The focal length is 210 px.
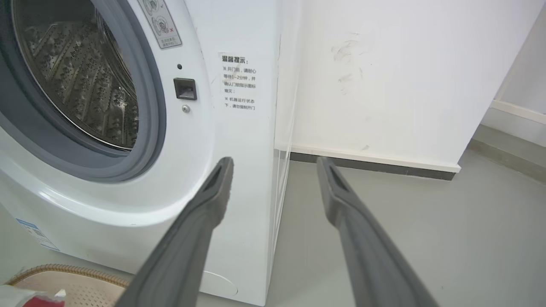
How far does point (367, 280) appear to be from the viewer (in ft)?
0.199

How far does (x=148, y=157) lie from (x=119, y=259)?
0.329 metres

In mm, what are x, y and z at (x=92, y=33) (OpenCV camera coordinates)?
(-492, -324, 556)

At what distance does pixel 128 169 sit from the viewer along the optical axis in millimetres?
301

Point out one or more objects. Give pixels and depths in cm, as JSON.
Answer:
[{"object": "perforated steel drum", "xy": [80, 85], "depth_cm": 52.8}]

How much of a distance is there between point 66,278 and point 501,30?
125.4 cm

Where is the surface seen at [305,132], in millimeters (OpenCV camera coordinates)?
(140, -77, 869)

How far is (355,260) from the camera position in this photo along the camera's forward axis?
0.222ft

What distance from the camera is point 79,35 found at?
20.59 inches

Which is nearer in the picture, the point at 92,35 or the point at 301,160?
the point at 92,35

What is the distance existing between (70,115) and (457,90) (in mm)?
1077

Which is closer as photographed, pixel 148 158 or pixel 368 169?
pixel 148 158

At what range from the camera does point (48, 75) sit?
0.453 meters

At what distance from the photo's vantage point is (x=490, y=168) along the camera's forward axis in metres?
0.937

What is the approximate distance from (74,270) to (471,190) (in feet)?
4.100

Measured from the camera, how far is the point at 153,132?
25.8 cm

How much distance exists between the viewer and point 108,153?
390 millimetres

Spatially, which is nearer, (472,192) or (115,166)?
(115,166)
